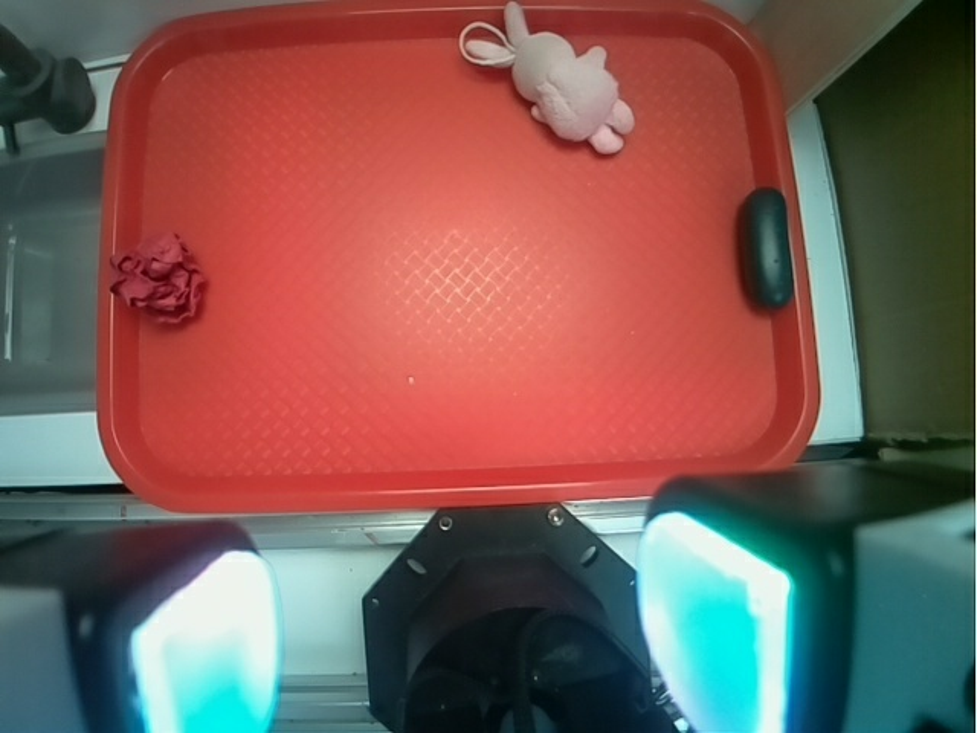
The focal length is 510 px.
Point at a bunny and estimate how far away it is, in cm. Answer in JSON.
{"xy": [570, 92], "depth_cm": 26.3}
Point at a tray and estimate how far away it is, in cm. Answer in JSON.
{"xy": [457, 460], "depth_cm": 28.3}
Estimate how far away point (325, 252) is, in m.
0.290
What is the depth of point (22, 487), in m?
0.286
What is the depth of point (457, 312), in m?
0.288
